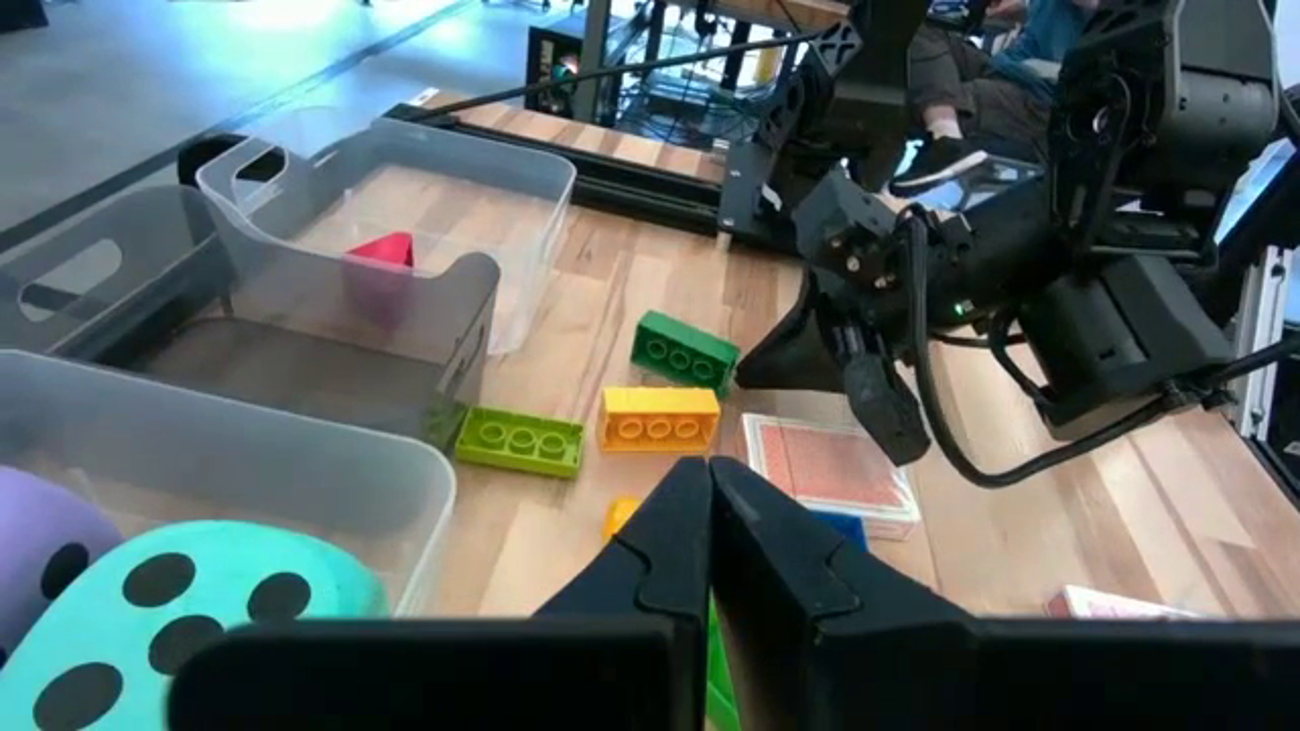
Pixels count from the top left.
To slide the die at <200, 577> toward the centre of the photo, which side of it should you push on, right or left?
Left.
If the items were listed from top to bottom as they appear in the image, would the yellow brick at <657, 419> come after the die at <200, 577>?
No.
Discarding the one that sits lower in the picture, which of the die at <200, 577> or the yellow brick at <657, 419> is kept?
The yellow brick.
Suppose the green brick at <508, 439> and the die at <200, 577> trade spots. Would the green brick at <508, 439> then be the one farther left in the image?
Yes.
